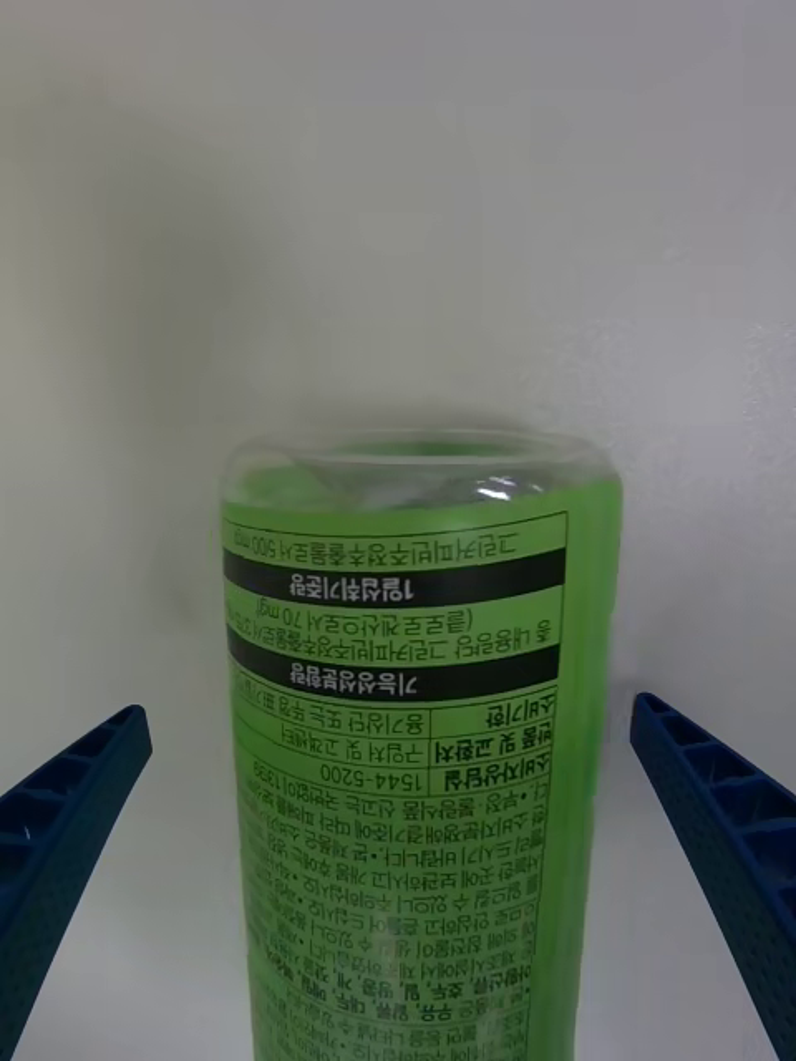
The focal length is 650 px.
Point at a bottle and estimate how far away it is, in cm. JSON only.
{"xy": [415, 730], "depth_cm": 8.4}
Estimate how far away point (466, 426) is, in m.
0.135
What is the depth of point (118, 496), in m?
0.148
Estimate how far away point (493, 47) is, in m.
0.119
